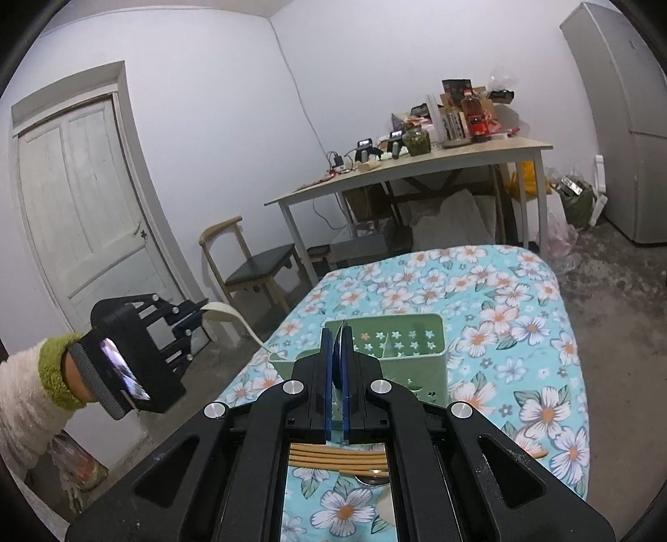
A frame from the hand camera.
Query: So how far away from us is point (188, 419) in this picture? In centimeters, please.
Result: That's 94.9 centimeters.
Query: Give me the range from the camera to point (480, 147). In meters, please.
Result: It's about 0.769 meters away.
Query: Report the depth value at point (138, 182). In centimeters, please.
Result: Roughly 111.6 centimeters from the viewpoint.
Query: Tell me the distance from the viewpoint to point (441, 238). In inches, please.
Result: The depth is 48.5 inches.
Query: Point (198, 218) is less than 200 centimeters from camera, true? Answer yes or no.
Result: yes
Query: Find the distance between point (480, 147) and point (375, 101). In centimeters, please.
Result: I'd say 138.8 centimeters.
